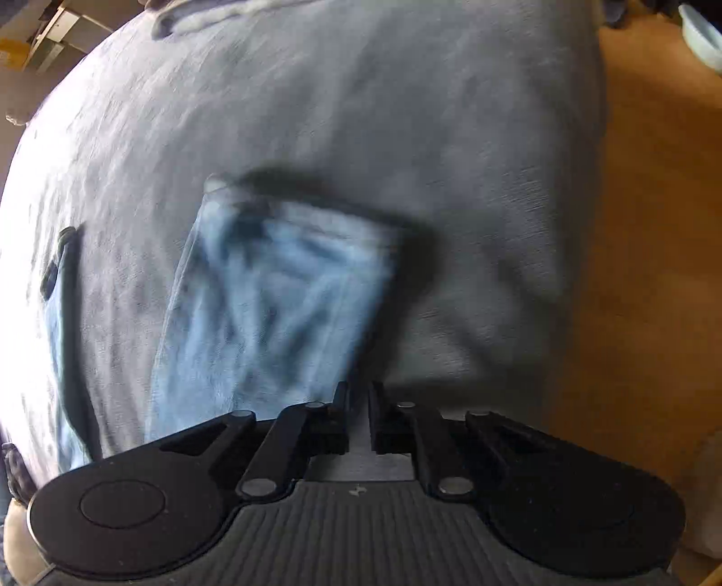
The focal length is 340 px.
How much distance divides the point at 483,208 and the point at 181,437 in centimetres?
14.8

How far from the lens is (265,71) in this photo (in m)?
0.193

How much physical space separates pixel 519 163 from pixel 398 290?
3.43 inches

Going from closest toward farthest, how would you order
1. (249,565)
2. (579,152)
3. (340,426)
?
1. (249,565)
2. (340,426)
3. (579,152)

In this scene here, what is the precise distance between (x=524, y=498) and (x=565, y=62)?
0.207 m

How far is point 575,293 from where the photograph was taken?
0.131 meters

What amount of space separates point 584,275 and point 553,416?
0.067 meters

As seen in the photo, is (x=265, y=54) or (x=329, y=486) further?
(x=265, y=54)

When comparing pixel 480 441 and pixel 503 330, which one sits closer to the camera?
pixel 480 441

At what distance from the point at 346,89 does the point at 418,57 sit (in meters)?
0.048

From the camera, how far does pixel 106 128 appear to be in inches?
12.60

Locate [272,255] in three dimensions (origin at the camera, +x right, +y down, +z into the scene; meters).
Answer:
(-0.048, -0.031, 0.176)

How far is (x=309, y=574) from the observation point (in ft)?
0.124

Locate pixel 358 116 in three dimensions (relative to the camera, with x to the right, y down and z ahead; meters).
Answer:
(-0.001, -0.110, 0.166)

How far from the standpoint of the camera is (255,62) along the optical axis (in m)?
0.198

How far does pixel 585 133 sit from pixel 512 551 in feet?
0.584

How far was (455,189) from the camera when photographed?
148 millimetres

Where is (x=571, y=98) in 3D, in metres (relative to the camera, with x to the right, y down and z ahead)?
(0.111, -0.113, 0.124)

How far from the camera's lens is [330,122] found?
0.566 ft

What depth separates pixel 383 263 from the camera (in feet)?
0.507

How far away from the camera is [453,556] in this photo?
0.133 feet

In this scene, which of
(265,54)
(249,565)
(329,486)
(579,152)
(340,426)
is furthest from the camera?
(265,54)

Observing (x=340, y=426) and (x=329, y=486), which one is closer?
(x=329, y=486)
